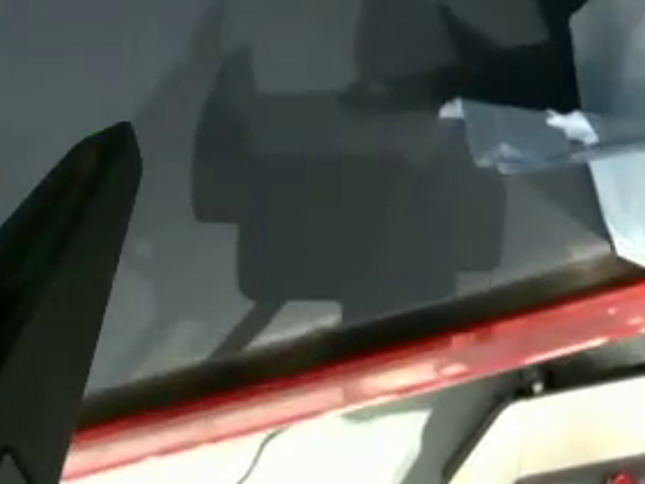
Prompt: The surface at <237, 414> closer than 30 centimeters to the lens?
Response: yes

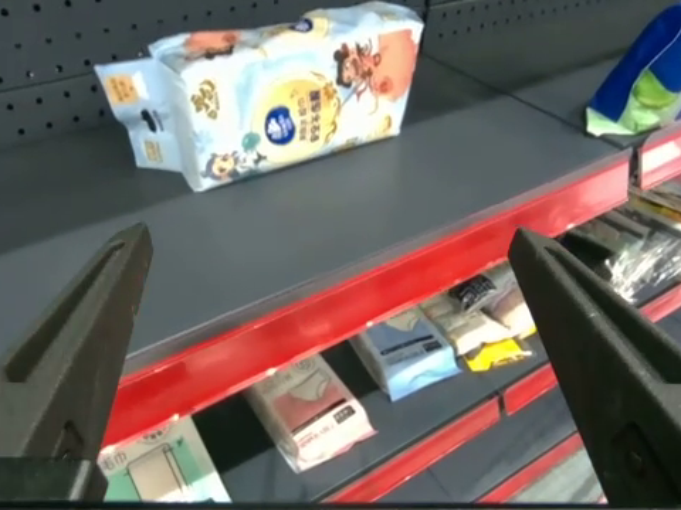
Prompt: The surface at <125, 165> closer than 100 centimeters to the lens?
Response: yes

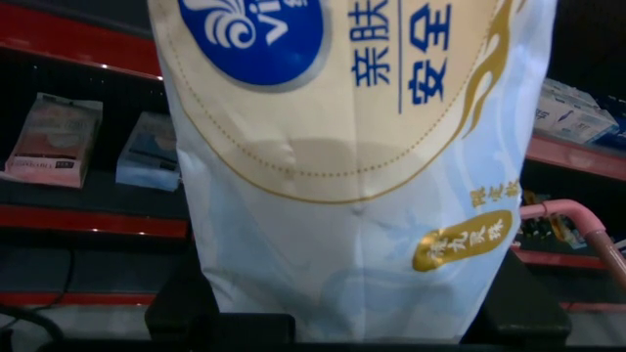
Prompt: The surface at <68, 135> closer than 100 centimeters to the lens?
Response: yes

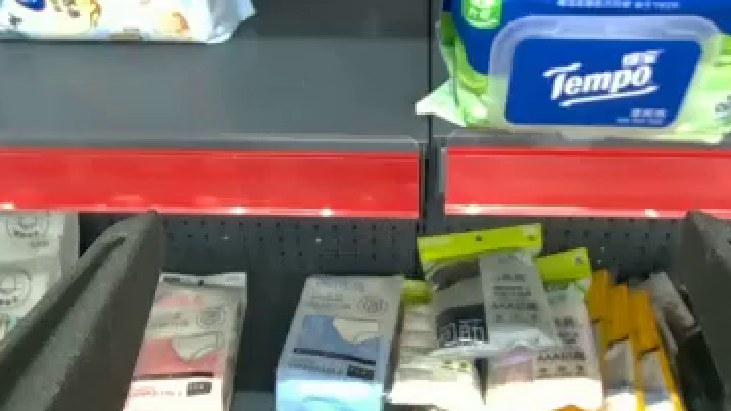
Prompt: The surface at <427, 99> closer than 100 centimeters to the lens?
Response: yes

